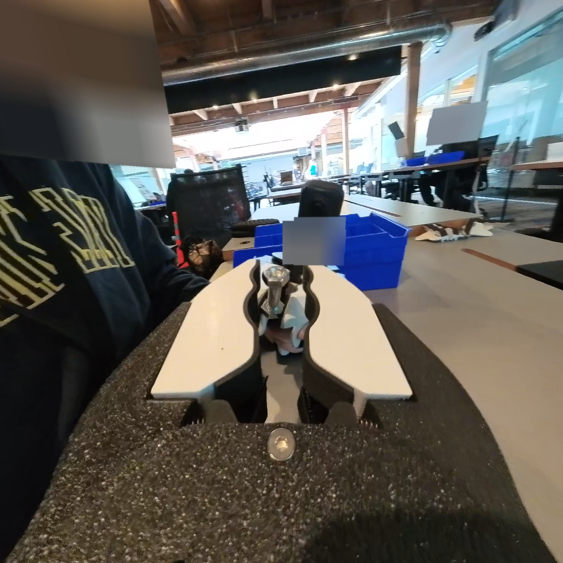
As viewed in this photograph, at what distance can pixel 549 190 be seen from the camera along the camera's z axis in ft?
12.379

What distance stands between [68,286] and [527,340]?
44.9cm

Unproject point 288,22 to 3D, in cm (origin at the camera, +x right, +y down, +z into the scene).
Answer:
(11.5, -398.2, 362.6)

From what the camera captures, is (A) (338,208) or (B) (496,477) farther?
(A) (338,208)

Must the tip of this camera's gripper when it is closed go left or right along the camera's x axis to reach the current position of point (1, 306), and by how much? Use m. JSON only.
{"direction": "left", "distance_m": 0.177}

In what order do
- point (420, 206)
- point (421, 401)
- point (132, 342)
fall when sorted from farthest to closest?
point (420, 206) > point (132, 342) > point (421, 401)

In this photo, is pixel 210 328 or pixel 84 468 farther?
pixel 210 328

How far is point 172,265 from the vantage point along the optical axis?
38.1 cm

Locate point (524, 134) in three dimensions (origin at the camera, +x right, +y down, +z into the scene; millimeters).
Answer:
(3902, -2359, 3789)

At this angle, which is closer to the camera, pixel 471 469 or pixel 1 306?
pixel 471 469

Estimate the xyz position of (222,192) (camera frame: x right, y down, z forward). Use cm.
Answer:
(-36.8, -55.5, 147.8)

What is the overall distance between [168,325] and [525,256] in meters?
0.623

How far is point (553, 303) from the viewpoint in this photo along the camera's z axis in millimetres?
310

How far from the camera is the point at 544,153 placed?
144.20 inches

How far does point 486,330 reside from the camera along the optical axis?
279 mm

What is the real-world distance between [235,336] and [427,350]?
61 millimetres

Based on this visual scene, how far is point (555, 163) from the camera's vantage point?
1.388 metres

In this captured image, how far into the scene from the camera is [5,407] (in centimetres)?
14.1

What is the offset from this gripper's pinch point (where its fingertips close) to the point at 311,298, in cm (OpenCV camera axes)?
(1.2, 1.8, -4.5)

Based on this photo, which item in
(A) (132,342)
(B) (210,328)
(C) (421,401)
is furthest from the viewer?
(A) (132,342)

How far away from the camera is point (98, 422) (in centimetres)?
5.6

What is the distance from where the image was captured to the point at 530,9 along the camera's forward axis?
10.876 ft

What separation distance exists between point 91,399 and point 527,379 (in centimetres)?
38.5

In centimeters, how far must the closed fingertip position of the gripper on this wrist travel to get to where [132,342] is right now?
21.2

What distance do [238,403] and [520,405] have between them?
25.0 centimetres

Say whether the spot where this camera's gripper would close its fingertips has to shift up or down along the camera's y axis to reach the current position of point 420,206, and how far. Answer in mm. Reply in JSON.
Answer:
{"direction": "up", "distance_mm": 282}

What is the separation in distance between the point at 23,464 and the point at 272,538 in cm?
20.9
